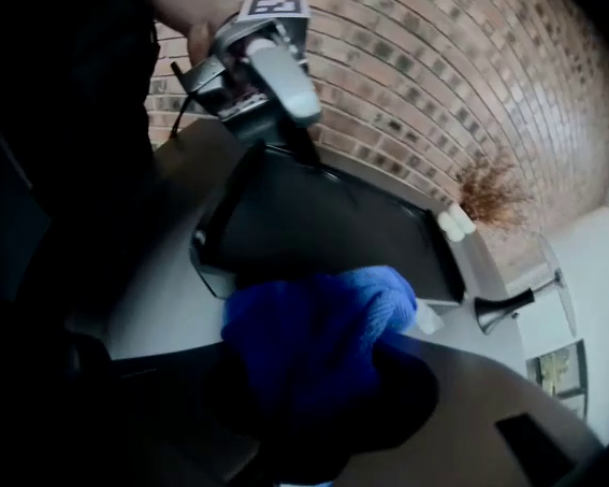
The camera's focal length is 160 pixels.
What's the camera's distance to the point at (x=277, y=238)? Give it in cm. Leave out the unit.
10.4

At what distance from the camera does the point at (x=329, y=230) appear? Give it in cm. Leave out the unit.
12.1

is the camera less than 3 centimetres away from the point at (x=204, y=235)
No

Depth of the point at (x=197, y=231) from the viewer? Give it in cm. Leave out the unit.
8.0

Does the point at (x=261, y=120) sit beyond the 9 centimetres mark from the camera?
Yes

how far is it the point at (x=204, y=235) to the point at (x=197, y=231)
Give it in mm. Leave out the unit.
5

